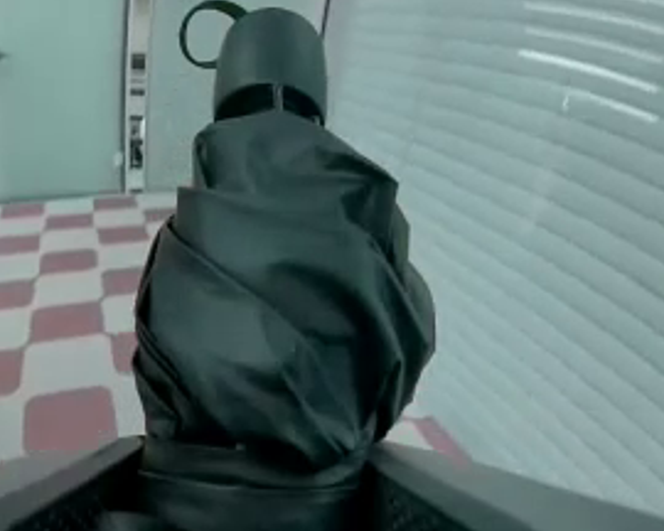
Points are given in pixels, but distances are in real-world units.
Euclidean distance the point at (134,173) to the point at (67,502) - 2616 millimetres
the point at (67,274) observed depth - 426 millimetres
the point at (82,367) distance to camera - 316 millimetres
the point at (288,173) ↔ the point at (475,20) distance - 324 millimetres
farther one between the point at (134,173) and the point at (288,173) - the point at (134,173)
